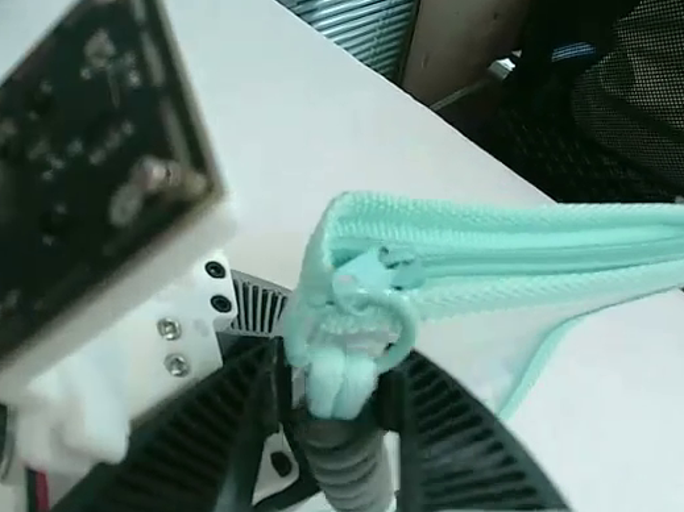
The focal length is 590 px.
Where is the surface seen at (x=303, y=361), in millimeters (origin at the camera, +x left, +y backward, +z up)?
(8, -120, -21)

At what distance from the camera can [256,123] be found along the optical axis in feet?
1.441

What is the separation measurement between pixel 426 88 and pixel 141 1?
51.25 inches

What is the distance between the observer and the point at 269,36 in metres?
0.523

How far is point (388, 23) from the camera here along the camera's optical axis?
1130 millimetres

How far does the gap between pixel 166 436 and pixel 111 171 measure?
0.045 m

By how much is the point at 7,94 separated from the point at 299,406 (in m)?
0.080

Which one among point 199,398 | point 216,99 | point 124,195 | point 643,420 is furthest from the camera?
point 216,99

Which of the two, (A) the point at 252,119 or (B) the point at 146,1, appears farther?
(A) the point at 252,119

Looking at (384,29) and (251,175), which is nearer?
(251,175)

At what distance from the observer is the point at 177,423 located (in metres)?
0.099

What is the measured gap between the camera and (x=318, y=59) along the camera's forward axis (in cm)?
51.5

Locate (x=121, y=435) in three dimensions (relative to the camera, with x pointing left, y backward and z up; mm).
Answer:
(35, -94, -28)

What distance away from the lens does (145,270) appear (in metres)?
0.070

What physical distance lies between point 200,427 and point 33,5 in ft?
1.614

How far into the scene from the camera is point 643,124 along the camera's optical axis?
0.660 meters

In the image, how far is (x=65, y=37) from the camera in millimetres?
86

